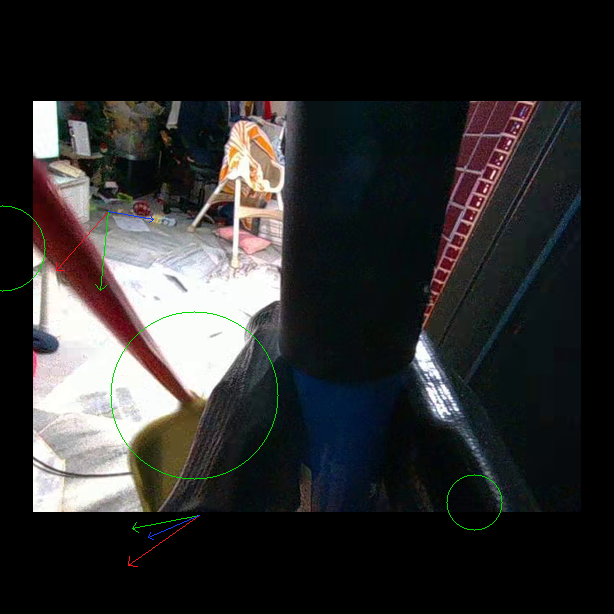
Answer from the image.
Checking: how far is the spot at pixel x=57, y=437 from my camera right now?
900 mm

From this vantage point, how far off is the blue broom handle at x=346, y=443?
62 mm

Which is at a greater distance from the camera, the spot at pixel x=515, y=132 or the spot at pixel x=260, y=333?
The spot at pixel x=515, y=132

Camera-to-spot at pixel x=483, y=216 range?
474 mm

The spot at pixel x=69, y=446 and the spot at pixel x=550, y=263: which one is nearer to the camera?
The spot at pixel x=550, y=263

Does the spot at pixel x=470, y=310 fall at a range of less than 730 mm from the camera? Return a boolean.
True

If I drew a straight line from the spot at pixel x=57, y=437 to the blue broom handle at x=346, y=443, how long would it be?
1113 mm

